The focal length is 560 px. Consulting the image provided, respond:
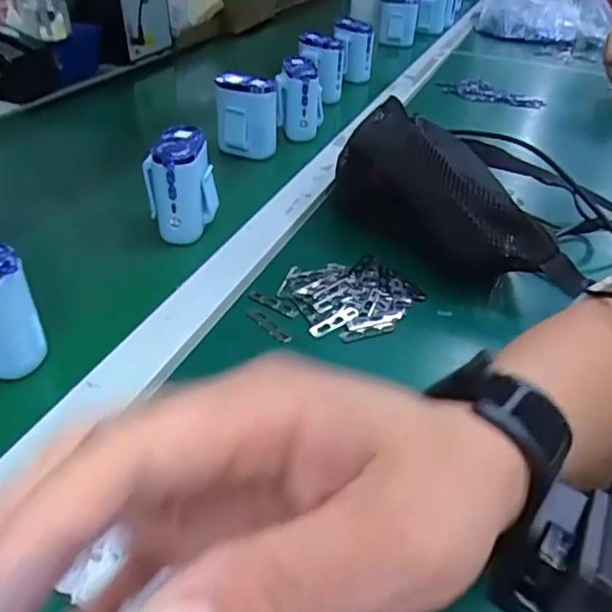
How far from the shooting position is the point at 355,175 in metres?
0.496

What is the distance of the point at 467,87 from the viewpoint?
87.9 centimetres

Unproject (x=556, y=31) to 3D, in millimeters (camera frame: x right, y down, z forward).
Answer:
(493, -541, 1112)

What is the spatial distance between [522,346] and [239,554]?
0.203 metres

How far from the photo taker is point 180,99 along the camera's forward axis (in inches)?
41.18

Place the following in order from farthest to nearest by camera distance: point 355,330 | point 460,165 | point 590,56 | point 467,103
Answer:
point 590,56 > point 467,103 > point 460,165 > point 355,330

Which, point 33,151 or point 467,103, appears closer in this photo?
point 33,151

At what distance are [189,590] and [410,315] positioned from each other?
345 millimetres

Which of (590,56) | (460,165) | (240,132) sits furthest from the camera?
(590,56)

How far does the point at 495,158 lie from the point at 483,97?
0.332 m

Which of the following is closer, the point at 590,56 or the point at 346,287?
the point at 346,287

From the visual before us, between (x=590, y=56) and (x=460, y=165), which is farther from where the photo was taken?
(x=590, y=56)

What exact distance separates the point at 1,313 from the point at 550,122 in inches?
32.58

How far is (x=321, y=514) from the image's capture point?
4.73 inches

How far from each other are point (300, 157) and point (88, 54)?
0.389 metres

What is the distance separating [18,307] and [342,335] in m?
0.212

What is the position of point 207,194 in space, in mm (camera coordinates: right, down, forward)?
(-86, -97, 491)

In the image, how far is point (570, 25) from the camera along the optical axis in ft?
3.608

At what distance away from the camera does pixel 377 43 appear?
112.3 cm

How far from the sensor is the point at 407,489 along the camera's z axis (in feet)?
0.413

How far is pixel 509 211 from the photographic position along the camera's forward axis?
0.424 meters

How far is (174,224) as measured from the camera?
0.486 meters

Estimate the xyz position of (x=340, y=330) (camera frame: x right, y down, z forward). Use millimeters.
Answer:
(25, 18, 414)
